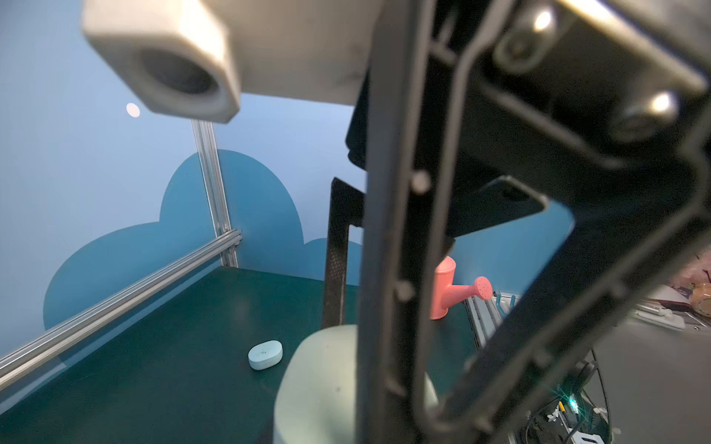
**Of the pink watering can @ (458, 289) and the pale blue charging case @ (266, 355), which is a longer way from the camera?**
The pink watering can.

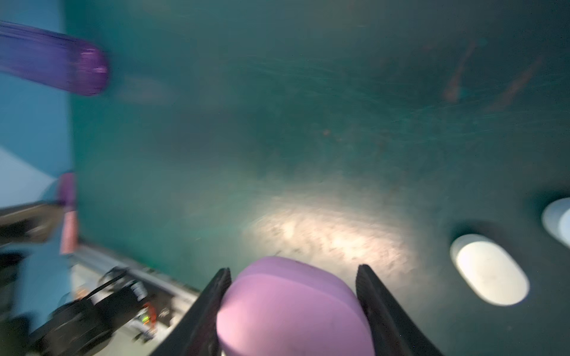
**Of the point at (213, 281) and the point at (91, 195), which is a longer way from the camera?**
The point at (91, 195).

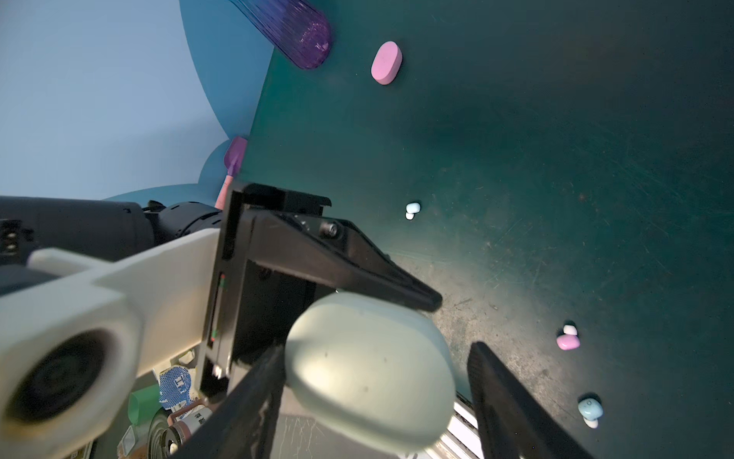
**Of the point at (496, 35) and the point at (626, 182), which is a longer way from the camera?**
The point at (496, 35).

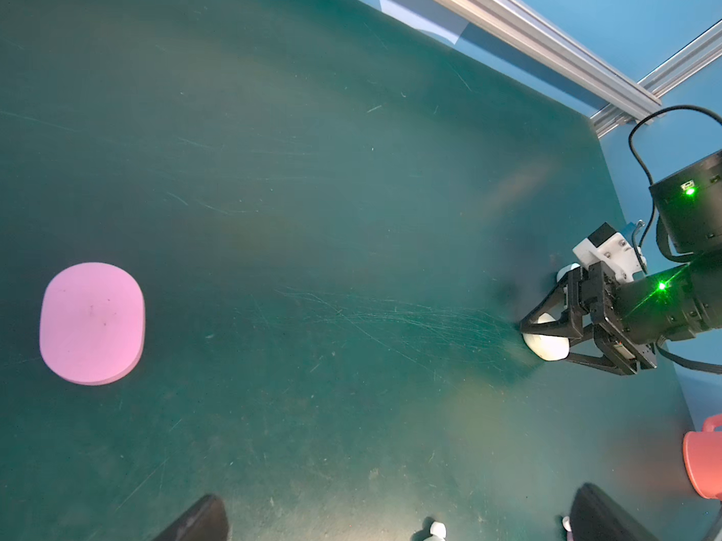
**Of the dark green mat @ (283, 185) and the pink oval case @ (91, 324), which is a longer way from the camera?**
The dark green mat.

